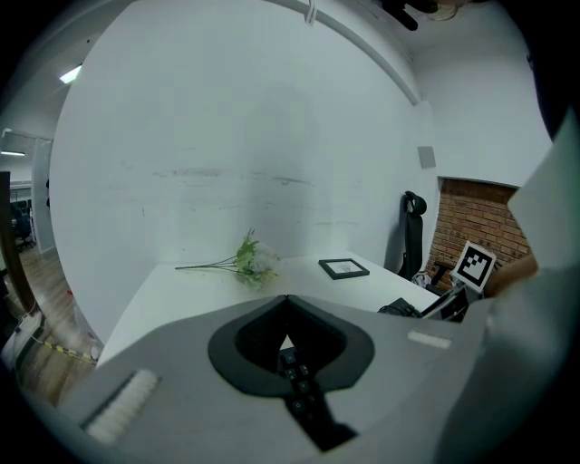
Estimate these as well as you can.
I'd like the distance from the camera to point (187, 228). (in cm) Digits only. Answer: 36.4
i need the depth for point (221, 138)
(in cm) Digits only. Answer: 34.3
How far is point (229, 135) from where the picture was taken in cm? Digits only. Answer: 35.0
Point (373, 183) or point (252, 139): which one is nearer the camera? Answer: point (252, 139)
